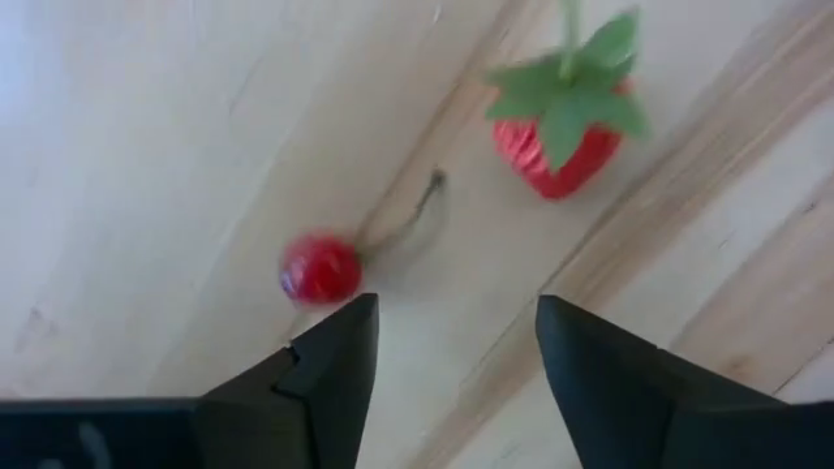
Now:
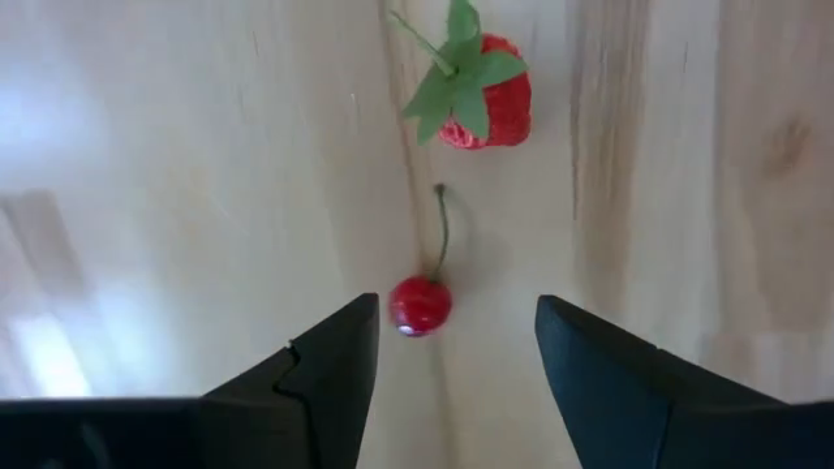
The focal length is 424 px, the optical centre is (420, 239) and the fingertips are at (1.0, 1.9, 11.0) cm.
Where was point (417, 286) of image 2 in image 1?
[340, 251]
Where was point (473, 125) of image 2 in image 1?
[549, 146]
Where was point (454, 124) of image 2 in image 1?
[529, 128]
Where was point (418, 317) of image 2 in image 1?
[315, 281]
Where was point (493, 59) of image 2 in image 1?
[616, 102]
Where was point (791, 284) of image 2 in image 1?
out of view
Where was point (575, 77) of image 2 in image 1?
[637, 182]
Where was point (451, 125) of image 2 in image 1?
[524, 128]
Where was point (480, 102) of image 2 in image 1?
[576, 131]
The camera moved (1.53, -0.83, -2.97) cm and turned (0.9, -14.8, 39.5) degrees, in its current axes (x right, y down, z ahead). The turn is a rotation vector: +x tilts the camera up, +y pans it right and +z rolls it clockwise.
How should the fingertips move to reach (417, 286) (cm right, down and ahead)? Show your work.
Match in image 1: (340, 251)
Lens distortion: small
Without the rotation = (340, 251) rotated by (-0.9, 14.8, -39.5) degrees = (470, 268)
Parallax in x = 470 - 417 = 53 px
Pixels from centre = 470 - 420 = 50 px
Depth = (focal length × move right - pixels from centre × move ahead) / parallax = (424 × 1.53 - 50 × (-2.97)) / 53 = (648.72 - (-148.5)) / 53 = 797.22 / 53 = 15.0 cm
Right of the camera = (x - centre x) × depth / focal length = (417 - 420) × 15.0 / 424 = -0.1 cm
Down from the camera = (y - centre y) × depth / focal length = (286 - 239) × 15.0 / 424 = 1.7 cm
Offset = (right, down, depth) - fingertips = (-0.1, 1.7, 15.0) - (1.0, 1.9, 11.0) = (-1.1, -0.2, 4.0) cm
Between the fingers? no
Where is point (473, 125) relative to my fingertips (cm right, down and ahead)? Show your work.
Match in image 1: (549, 146)
Lens distortion: small
Without the rotation = (549, 146) rotated by (-0.9, 14.8, -39.5) degrees = (572, 40)
Parallax in x = 572 - 473 = 99 px
Pixels from centre = 572 - 420 = 152 px
Depth = (focal length × move right - pixels from centre × move ahead) / parallax = (424 × 1.53 - 152 × (-2.97)) / 99 = (648.72 - (-451.44)) / 99 = 1100.16 / 99 = 11.1 cm
Right of the camera = (x - centre x) × depth / focal length = (473 - 420) × 11.1 / 424 = 1.4 cm
Down from the camera = (y - centre y) × depth / focal length = (125 - 239) × 11.1 / 424 = -3.0 cm
Offset = (right, down, depth) - fingertips = (1.4, -3.0, 11.1) - (1.0, 1.9, 11.0) = (0.4, -4.9, 0.1) cm
Between the fingers? no
